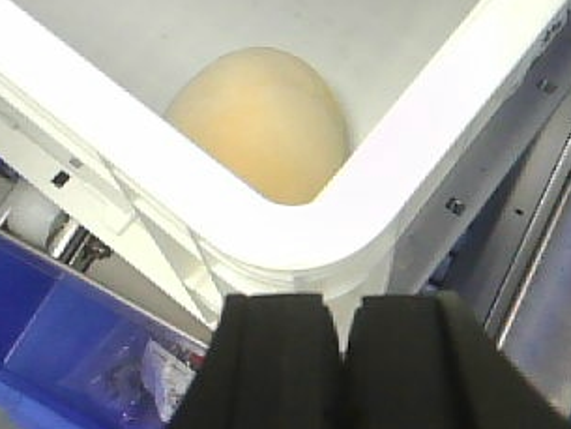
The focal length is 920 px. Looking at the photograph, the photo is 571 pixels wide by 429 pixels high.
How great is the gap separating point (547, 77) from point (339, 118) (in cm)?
9.1

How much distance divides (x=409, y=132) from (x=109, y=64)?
0.822 feet

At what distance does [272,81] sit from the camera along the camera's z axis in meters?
0.367

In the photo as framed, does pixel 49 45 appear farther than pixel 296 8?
No

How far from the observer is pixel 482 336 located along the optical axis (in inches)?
4.11

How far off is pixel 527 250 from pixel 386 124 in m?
0.204

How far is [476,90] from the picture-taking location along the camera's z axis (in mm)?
193

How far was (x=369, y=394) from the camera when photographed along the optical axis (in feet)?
0.320

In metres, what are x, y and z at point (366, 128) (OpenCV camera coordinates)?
(0.034, -0.037, 0.398)

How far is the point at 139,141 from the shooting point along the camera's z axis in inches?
7.74

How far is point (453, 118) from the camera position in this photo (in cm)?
19.1

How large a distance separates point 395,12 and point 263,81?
9.1cm

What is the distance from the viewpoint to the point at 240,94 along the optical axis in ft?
1.186

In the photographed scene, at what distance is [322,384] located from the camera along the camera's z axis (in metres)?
0.097

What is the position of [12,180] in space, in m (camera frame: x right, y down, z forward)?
(-0.143, -0.018, 0.497)

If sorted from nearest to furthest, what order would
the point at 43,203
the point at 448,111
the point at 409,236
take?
the point at 448,111, the point at 409,236, the point at 43,203

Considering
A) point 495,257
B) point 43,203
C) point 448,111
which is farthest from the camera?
point 43,203

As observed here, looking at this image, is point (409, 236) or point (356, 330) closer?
point (356, 330)

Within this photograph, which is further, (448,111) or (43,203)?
(43,203)

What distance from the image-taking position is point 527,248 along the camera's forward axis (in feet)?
1.243

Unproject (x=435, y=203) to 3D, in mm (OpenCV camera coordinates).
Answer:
(58, -4, 359)

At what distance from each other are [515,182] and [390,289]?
10.4cm
